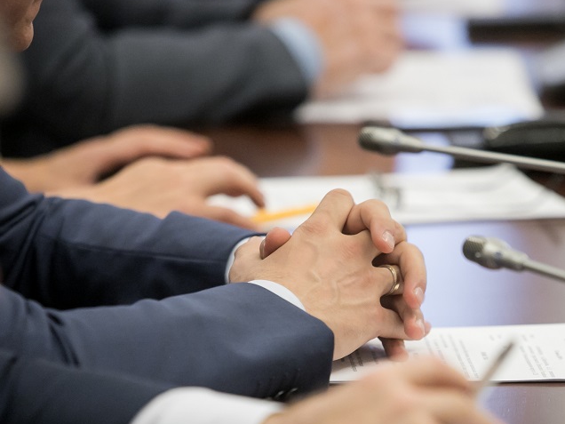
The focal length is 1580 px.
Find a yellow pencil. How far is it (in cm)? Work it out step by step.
Position in the image: (282, 213)
Endpoints: (251, 218), (316, 207)
Span in the image = sqrt((316 - 251)^2 + (218 - 207)^2) = 66 px
Actual span: about 5.1 cm
Depth = focal length * actual span / span in the image = 1580 * 5.1 / 66 = 122.1 cm
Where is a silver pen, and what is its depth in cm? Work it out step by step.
Position in the image: (492, 368)
Endpoints: (474, 396), (513, 339)
Span in the image = sqrt((513 - 474)^2 + (396 - 339)^2) = 69 px
Actual span: about 3.8 cm
Depth = focal length * actual span / span in the image = 1580 * 3.8 / 69 = 87.0 cm
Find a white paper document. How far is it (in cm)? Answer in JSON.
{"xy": [415, 196], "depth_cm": 129.6}
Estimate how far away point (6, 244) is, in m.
1.12
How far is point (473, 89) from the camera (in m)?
1.61
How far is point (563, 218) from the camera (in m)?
1.25
